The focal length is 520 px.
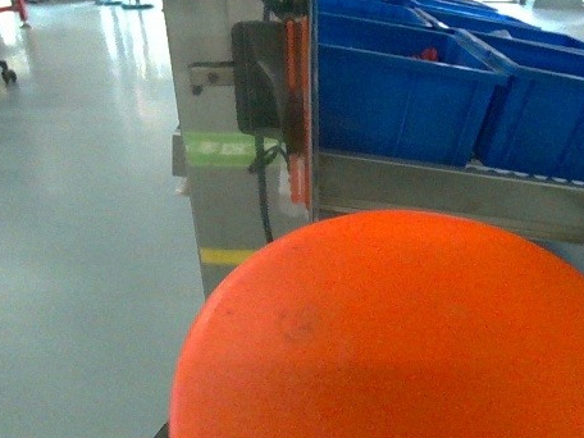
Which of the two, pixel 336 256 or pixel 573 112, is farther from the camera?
pixel 573 112

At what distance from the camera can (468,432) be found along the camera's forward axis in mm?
62

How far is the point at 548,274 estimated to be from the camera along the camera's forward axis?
0.254 feet

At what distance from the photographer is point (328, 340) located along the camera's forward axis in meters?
0.070

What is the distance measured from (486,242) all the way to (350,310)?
27mm

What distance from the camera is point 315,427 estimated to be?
0.064 meters

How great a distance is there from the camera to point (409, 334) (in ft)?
0.229

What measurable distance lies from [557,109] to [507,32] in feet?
2.419

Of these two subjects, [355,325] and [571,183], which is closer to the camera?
[355,325]

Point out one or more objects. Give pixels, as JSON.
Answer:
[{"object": "cable", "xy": [263, 190]}]

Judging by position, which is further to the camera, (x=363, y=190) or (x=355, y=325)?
(x=363, y=190)

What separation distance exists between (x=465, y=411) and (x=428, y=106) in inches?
31.13

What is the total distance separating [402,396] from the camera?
0.213 feet

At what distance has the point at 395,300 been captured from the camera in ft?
0.241

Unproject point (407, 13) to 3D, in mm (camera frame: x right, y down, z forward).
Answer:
(317, -563, 1409)

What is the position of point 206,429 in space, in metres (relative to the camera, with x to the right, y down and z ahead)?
(-0.011, 0.027, 0.067)

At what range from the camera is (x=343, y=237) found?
0.083m
